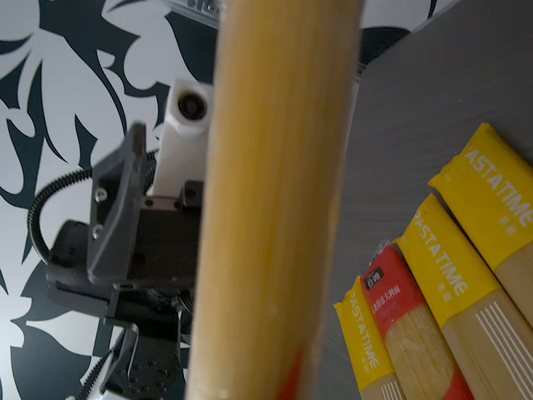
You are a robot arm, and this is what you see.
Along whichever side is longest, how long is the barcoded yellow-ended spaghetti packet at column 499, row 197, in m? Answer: 0.132 m
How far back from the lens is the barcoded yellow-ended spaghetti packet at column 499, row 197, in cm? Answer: 33.4 cm
